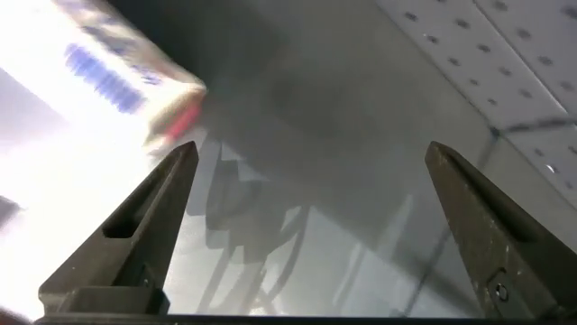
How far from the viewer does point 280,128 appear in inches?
8.11

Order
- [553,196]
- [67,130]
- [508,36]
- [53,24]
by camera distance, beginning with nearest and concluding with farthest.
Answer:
[53,24], [67,130], [508,36], [553,196]

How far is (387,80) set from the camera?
9.45 inches

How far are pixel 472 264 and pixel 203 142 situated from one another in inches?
5.94

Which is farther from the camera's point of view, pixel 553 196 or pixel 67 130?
pixel 553 196

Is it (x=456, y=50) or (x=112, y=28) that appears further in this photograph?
(x=456, y=50)

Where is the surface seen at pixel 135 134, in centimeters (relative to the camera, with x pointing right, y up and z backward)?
(-5.9, 1.2, -11.8)

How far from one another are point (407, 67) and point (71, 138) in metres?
0.243

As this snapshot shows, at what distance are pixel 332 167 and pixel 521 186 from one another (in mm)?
203

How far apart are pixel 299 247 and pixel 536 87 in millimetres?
217

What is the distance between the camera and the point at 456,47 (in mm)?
234

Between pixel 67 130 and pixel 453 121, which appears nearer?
pixel 67 130

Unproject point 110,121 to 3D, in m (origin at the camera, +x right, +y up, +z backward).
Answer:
(-0.068, 0.017, -0.116)

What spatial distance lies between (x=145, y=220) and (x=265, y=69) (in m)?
0.149

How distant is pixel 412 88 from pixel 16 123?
26.4 centimetres

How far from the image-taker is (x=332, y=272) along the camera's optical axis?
0.689ft

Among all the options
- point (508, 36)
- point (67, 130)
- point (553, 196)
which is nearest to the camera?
point (67, 130)

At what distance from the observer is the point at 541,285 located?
67 millimetres

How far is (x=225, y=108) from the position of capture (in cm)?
19.4

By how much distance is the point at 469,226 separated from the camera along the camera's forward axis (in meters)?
0.097

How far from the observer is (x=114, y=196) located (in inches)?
6.58

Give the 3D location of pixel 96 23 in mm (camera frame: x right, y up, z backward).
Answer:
(-74, 55, -117)

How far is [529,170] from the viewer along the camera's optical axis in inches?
11.43
